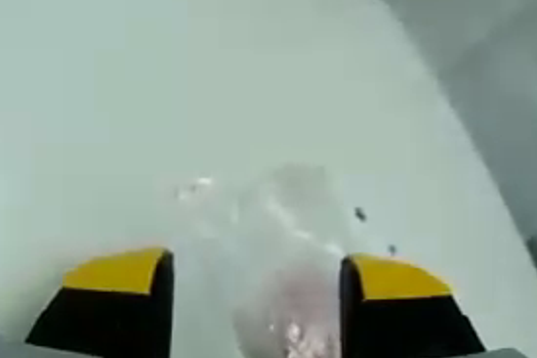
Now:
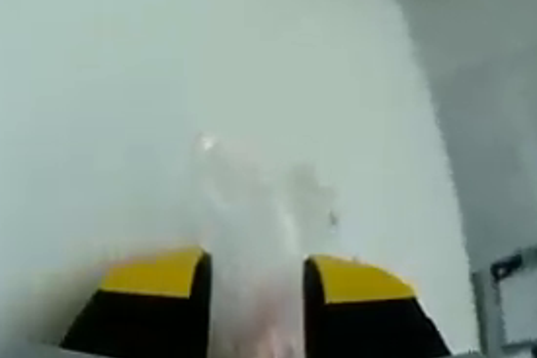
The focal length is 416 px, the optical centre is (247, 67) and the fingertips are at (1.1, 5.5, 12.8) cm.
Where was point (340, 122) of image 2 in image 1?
[348, 128]
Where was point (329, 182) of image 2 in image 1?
[347, 181]
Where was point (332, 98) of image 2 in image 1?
[336, 109]
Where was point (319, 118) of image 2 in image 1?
[327, 129]
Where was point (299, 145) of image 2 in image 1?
[310, 151]
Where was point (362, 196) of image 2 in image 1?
[388, 191]
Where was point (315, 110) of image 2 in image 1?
[321, 123]
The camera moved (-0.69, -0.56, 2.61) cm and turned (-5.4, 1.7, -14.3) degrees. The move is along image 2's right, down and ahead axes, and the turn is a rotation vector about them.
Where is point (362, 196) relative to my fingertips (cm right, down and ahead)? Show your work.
Same point in image 1: (388, 191)
Lens distortion: too large to triangulate
Depth by eye ≈ 26.8 cm
Right of the camera ≈ 7.8 cm
Down from the camera ≈ 8.8 cm
Offset = (right, down, depth) - fingertips = (7.8, 8.8, 26.8) - (1.1, 5.5, 12.8) = (6.7, 3.3, 14.0) cm
Would closing now pinch that exact spot? no
